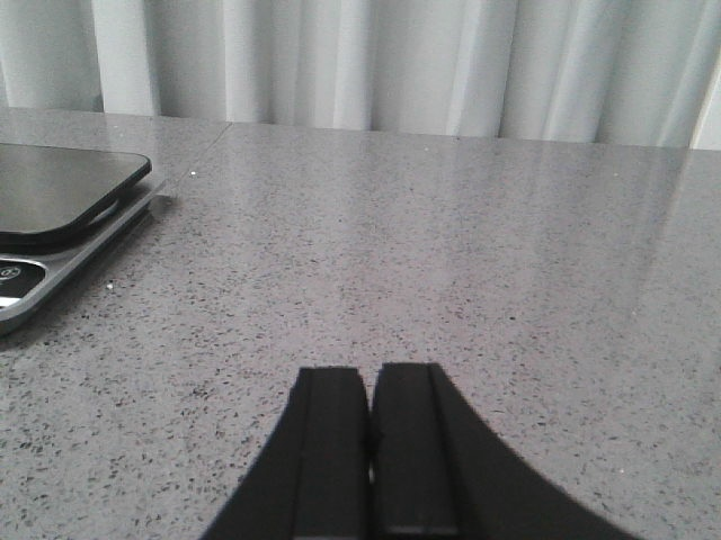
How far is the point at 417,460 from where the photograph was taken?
0.265 feet

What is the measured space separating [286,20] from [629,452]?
0.584 metres

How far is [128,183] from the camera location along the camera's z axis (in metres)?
0.362

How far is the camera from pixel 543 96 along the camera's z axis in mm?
691

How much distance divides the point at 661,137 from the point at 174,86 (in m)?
0.610

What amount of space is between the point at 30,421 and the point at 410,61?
57.7cm

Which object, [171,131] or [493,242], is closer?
[493,242]

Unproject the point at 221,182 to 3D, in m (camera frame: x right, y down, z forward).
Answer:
(-0.116, -0.064, 0.476)

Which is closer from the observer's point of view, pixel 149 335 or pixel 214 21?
pixel 149 335

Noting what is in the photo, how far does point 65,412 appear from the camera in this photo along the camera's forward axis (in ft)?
0.734

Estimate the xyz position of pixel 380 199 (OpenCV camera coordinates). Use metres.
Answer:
(0.020, -0.048, 0.464)

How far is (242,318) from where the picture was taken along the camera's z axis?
291 millimetres

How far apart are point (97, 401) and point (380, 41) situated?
0.548m

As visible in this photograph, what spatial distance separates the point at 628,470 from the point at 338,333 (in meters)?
0.140

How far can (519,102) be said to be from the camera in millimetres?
697

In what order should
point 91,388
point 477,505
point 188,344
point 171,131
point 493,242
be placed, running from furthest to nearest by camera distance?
point 171,131, point 493,242, point 188,344, point 91,388, point 477,505

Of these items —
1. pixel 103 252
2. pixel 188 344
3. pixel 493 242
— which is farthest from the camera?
pixel 493 242

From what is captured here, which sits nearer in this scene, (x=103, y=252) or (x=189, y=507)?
(x=189, y=507)

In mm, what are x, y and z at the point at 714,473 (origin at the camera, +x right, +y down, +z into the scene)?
(139, 84, 216)

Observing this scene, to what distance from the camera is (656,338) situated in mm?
300

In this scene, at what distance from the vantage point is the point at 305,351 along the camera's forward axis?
26.9cm

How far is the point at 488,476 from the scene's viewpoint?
0.234 feet

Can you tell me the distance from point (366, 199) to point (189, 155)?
0.193m
